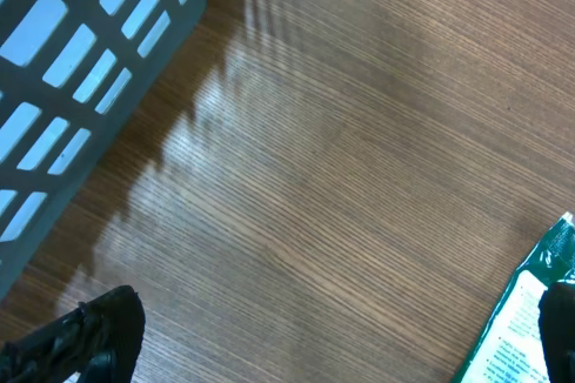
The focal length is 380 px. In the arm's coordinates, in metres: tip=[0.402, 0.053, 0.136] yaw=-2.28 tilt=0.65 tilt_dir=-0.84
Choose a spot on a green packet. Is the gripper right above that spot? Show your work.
Green packet: at (569, 259)
Where the gripper would land: (317, 268)
Error right in the picture ~ 0.164 m
Error up in the picture ~ 0.007 m
Picture right, in the arm's axes = (cos(yaw), sin(yaw)) = (cos(-2.28), sin(-2.28)) = (-0.651, -0.759)
Picture up, in the arm's axes = (-sin(yaw), cos(yaw)) = (0.759, -0.651)
Move = error right * picture right + error up * picture up = 0.164 * (-0.651, -0.759) + 0.007 * (0.759, -0.651) = (-0.101, -0.129) m
Goal = tip + move = (0.402, 0.053) + (-0.101, -0.129) = (0.301, -0.076) m
Length of the move = sqrt((-0.101)**2 + (-0.129)**2) = 0.164 m
Lined up (within 0.02 m)? 0.164 >= 0.02, so no
